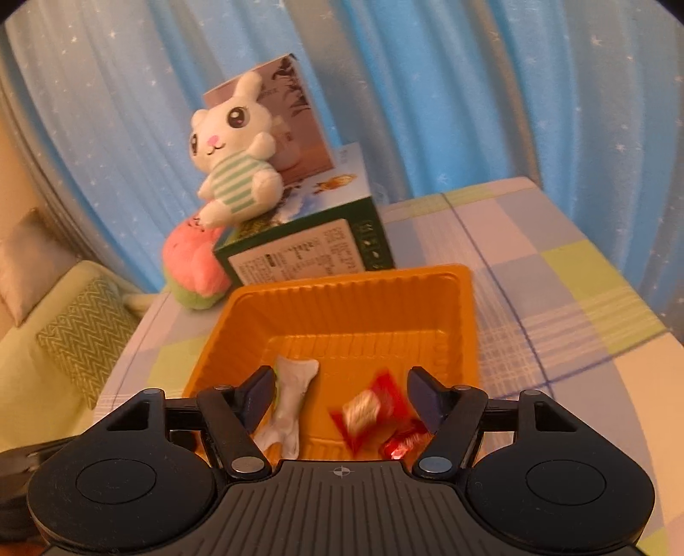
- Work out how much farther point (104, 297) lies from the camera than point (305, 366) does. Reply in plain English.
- It's 26.1 in farther away.
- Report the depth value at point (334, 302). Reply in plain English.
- Its depth is about 13.3 in.
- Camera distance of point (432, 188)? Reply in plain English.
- 25.2 in.
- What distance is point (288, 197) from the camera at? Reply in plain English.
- Close to 15.9 in.
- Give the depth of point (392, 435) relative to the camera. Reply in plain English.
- Close to 9.5 in.
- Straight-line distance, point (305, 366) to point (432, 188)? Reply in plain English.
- About 19.3 in, straight-line.
